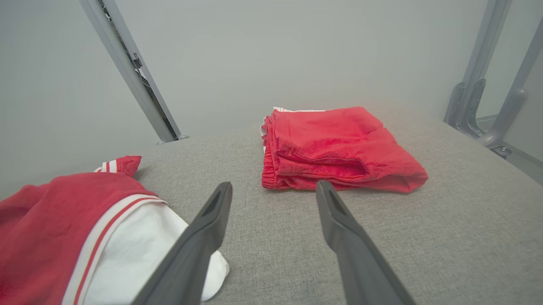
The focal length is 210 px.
I want to know how far pixel <57, 57> is from the camera. Give it in centimetres.
52.2 centimetres
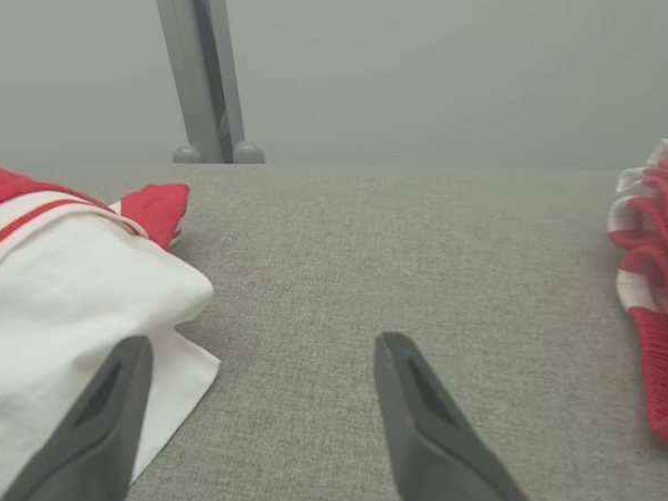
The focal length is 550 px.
I want to know how far pixel <498, 195> is from the camera. Give it in centimetres.
32.1 centimetres
